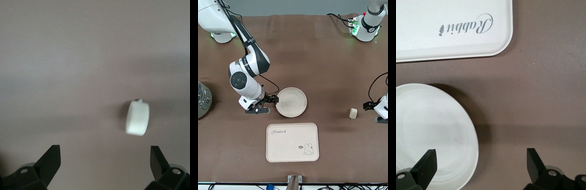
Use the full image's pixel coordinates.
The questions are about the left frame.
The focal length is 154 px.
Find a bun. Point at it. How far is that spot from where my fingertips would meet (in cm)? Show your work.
Where the fingertips would meet: pixel (105, 154), depth ≈ 16.4 cm
Bun: pixel (138, 117), depth ≈ 27.9 cm
Forward = object depth − fingertip depth = 27.9 − 16.4 = 11.5 cm
Right of the fingertips ≈ 5.2 cm
Down from the fingertips ≈ -2.4 cm
Total distance = √(forward² + right² + down²) = √(11.5² + 5.2² + (-2.4)²) = 12.8 cm
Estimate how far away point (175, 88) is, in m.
0.303
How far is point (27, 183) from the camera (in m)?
0.093
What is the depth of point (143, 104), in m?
0.288
